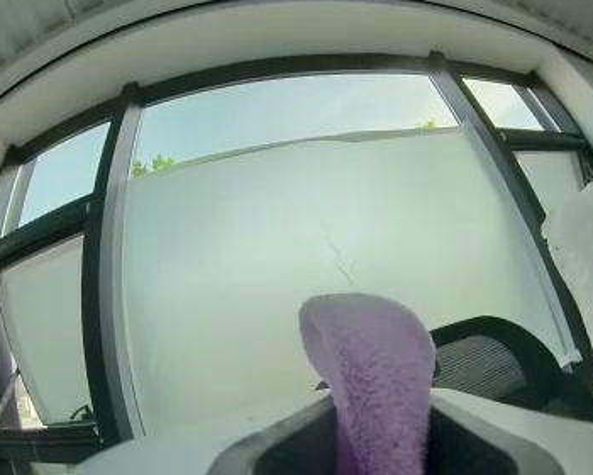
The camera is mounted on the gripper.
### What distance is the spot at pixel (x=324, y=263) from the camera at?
86.1 cm.

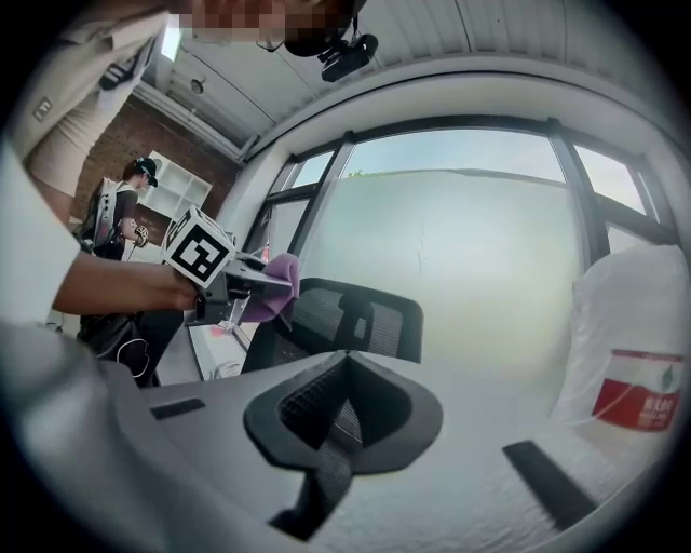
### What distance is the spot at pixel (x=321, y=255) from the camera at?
110.6 cm.

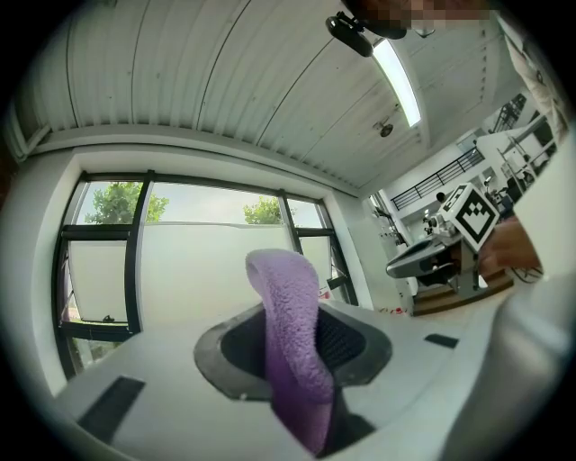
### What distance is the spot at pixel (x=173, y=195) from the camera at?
117.4 cm.

